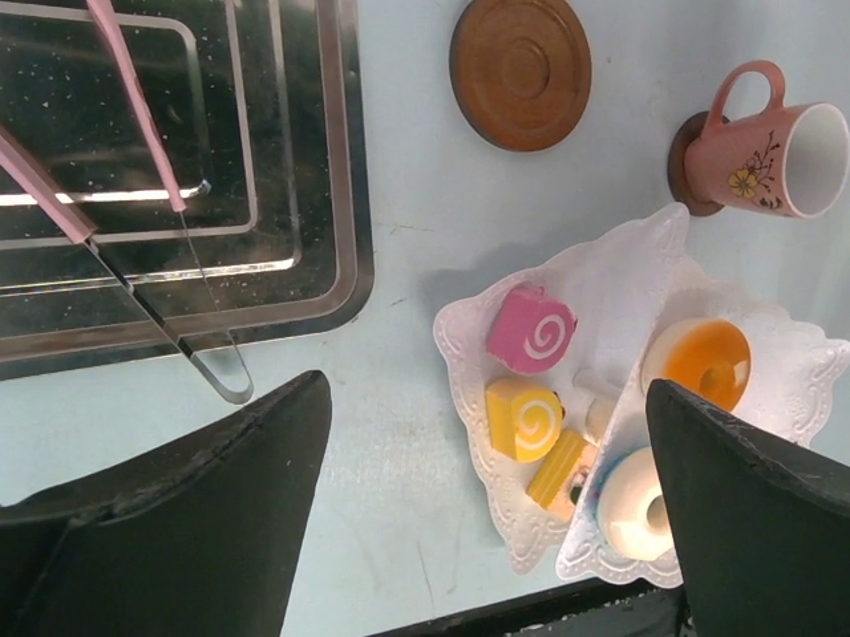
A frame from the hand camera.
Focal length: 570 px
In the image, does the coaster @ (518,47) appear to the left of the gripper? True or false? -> false
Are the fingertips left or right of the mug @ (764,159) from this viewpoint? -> left
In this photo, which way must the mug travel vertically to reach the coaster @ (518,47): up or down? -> up
